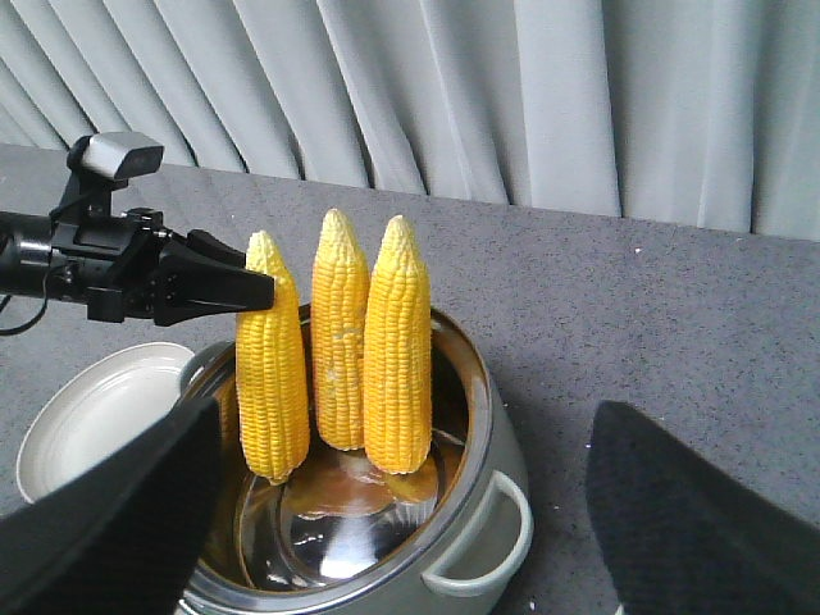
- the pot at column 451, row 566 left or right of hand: right
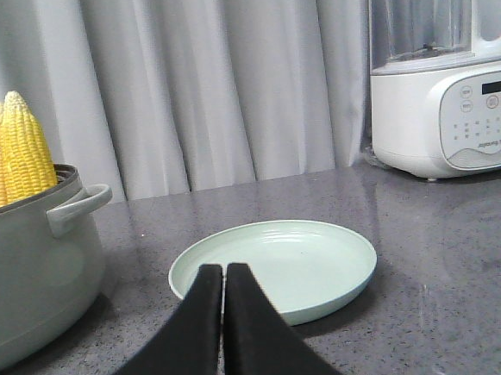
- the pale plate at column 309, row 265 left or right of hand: right
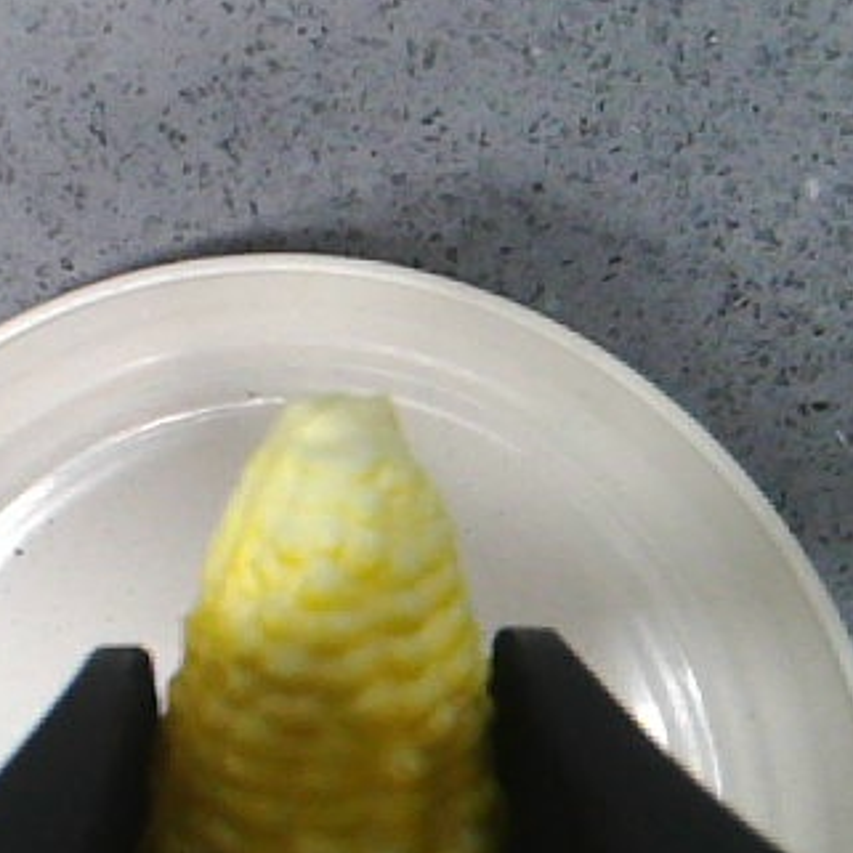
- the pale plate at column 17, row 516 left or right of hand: left
